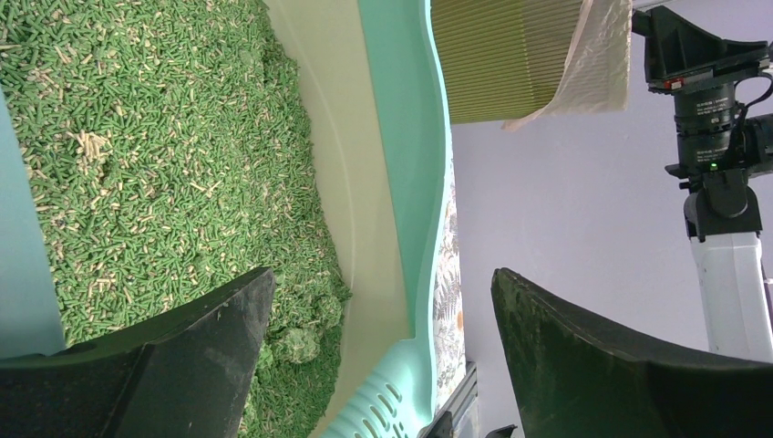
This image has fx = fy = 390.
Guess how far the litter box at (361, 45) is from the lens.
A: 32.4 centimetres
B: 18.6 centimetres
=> A
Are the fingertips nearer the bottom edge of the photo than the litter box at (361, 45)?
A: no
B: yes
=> B
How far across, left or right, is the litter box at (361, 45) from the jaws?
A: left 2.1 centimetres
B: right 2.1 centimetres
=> A
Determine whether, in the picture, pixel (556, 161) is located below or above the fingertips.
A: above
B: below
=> A
